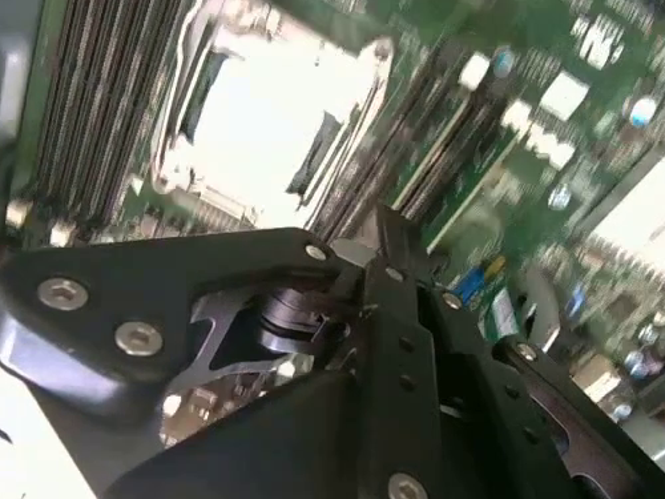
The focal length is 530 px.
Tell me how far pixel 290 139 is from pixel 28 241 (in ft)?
0.487

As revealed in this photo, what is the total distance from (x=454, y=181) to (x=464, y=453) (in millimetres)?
146

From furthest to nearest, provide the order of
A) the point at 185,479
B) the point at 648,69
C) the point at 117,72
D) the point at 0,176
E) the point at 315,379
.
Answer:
the point at 0,176, the point at 117,72, the point at 648,69, the point at 315,379, the point at 185,479

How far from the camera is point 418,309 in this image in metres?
0.130

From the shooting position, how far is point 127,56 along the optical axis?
20.7 centimetres

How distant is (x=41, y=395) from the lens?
0.071 meters

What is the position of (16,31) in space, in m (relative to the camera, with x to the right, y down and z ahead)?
(-0.117, -0.081, 0.201)

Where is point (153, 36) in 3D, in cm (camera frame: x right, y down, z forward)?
(-6.7, -8.0, 20.1)

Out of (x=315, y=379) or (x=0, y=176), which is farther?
(x=0, y=176)

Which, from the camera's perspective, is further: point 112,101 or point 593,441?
point 112,101

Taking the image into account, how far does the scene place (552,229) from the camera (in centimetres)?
22.2

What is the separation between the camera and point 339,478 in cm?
7.0

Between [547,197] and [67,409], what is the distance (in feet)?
0.641

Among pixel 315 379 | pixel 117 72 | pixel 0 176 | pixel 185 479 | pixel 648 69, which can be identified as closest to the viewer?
pixel 185 479

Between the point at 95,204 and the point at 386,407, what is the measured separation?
0.684 feet

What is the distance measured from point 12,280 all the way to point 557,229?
20.5 cm

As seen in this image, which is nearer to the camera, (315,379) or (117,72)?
(315,379)

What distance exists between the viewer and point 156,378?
7.1 cm

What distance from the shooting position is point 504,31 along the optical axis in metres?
0.185

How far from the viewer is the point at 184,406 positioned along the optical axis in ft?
0.930

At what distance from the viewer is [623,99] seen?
0.191m

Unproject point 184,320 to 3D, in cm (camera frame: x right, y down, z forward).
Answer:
(-2.3, 1.1, 8.2)

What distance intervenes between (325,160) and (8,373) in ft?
0.522
